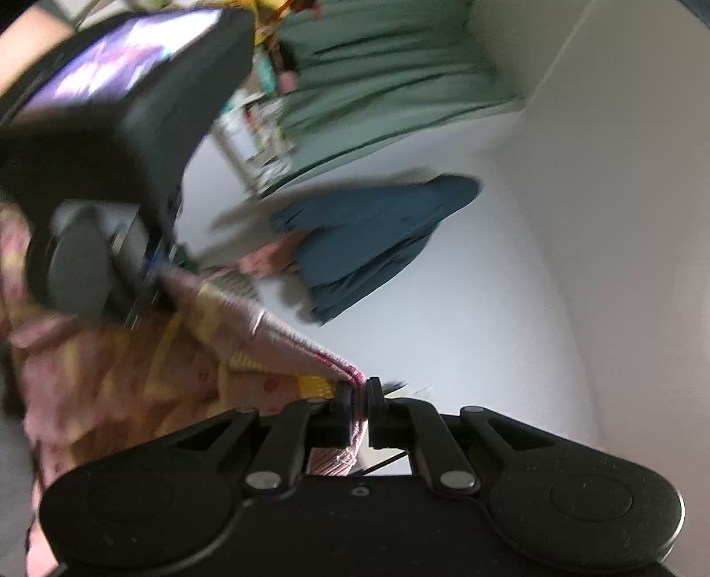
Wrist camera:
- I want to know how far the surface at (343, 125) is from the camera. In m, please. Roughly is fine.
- About 1.27 meters.
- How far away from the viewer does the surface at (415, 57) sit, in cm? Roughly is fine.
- The surface at (415, 57) sits about 129 centimeters away.
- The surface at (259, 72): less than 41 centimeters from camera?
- Nope.
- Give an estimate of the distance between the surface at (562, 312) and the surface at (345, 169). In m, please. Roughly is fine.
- About 1.55 meters apart.
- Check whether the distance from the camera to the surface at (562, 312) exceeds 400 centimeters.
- Nope.
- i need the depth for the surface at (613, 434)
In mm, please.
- 1618 millimeters.
